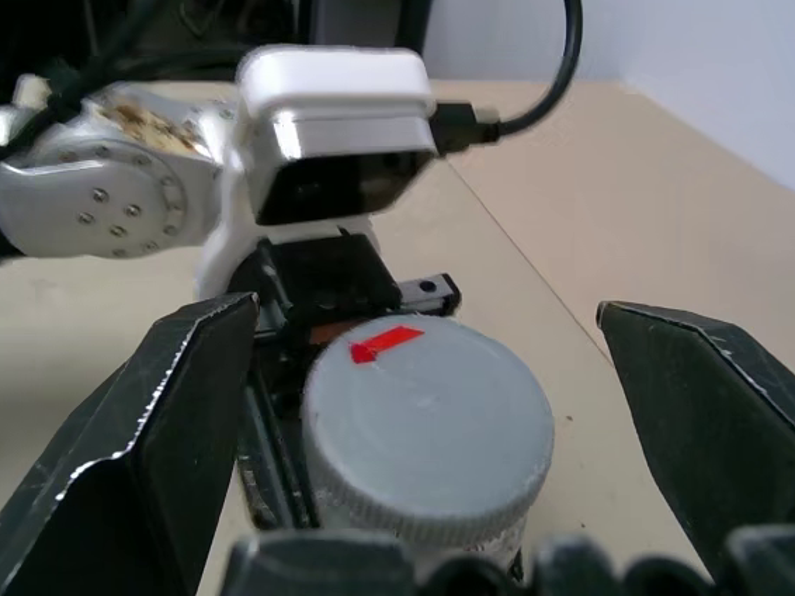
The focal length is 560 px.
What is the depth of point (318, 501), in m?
0.100
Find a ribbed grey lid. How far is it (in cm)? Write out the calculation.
Location: (426, 420)
Edge pixels: (302, 399), (548, 469)
Span in pixels = √((548 − 302)² + (469 − 399)²) = 256 px
Real span ≈ 4.6 cm
Depth = focal length × real span ÷ span in pixels = 560 × 4.6 ÷ 256 = 10.1 cm
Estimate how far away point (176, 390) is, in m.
0.065
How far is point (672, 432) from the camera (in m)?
0.080
